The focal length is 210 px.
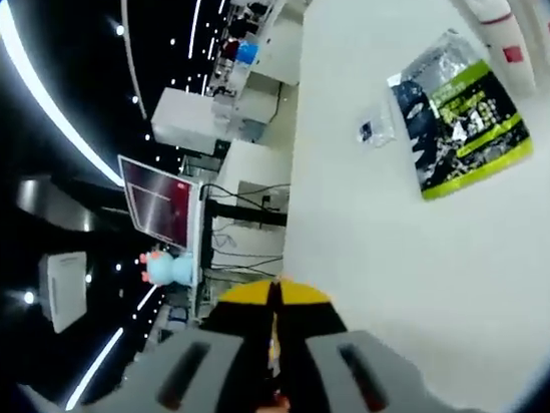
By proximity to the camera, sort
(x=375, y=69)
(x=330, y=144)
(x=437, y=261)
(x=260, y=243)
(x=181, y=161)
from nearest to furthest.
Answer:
1. (x=437, y=261)
2. (x=375, y=69)
3. (x=330, y=144)
4. (x=260, y=243)
5. (x=181, y=161)

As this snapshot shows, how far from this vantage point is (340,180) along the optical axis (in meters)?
0.288

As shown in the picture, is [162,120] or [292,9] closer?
[292,9]

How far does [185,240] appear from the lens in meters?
0.645

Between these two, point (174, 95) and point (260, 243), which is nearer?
point (260, 243)

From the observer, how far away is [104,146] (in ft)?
8.245

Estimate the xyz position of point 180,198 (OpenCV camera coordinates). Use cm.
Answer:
(-24.1, -1.6, 50.0)

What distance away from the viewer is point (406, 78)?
17.2 centimetres

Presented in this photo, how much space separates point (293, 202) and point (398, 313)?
0.999 ft

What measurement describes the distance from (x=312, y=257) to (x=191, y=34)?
5.774m

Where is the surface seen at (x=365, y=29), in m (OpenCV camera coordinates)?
(0.161, -0.302, 0.242)

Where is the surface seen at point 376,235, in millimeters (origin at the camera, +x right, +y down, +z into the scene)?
(109, 33, 207)

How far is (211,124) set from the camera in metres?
4.003

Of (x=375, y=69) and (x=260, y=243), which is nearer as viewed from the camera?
(x=375, y=69)

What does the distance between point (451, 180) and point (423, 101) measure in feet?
0.286

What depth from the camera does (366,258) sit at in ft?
0.701

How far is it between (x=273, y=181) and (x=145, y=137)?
3688 mm

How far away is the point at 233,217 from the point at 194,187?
0.819 feet

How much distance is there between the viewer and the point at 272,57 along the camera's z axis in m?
2.136

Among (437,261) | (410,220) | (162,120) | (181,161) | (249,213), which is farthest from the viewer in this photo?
(181,161)

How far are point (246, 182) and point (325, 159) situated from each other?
1.562 metres

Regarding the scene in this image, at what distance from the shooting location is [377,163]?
220 millimetres

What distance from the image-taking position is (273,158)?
1963mm
